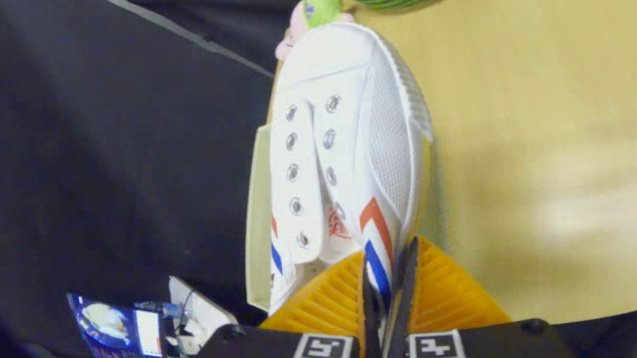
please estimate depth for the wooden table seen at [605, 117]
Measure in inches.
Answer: Maybe 9.5 in.
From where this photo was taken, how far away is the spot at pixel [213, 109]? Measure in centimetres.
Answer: About 107.1 cm.
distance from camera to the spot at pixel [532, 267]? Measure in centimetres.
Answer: Maybe 29.5 cm.
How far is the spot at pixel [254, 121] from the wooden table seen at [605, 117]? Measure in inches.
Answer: Around 43.6 in.
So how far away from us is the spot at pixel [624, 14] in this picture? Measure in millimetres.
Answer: Close to 198 mm.
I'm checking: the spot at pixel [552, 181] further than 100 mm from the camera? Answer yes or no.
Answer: Yes.
